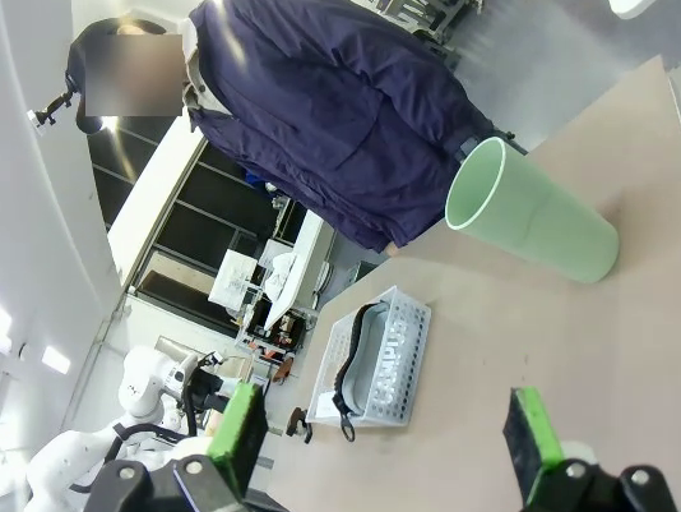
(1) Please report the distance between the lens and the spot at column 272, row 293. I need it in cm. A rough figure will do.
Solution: 258 centimeters
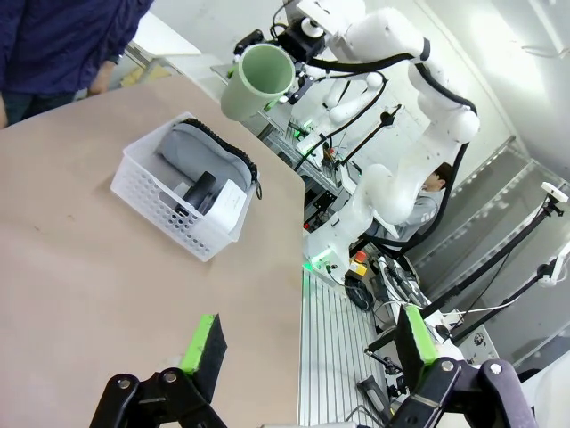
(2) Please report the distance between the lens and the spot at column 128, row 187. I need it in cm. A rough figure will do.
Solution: 44 centimeters
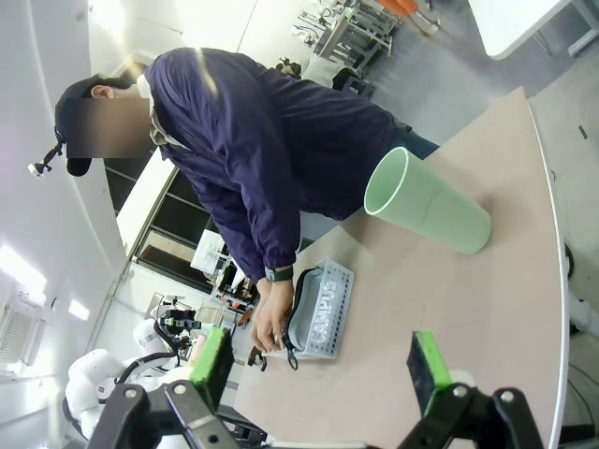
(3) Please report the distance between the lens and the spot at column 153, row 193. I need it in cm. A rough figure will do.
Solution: 529 centimeters
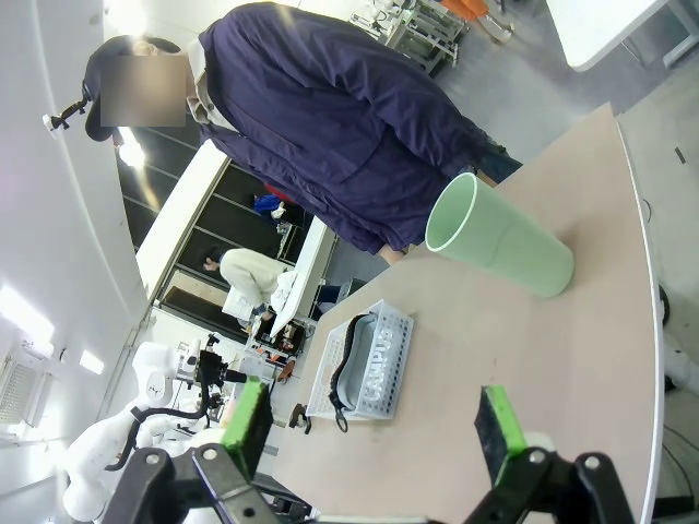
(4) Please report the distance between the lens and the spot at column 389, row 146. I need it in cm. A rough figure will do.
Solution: 74 centimeters
